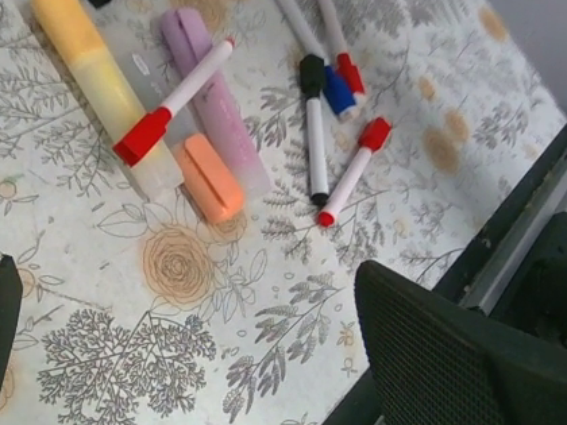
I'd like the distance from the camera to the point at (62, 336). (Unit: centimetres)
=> 23.3
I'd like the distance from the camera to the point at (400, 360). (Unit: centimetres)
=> 12.3
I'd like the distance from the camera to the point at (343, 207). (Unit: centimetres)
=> 37.3
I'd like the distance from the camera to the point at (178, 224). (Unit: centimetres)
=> 28.9
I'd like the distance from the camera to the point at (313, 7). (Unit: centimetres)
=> 42.9
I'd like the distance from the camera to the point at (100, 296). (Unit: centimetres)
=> 25.0
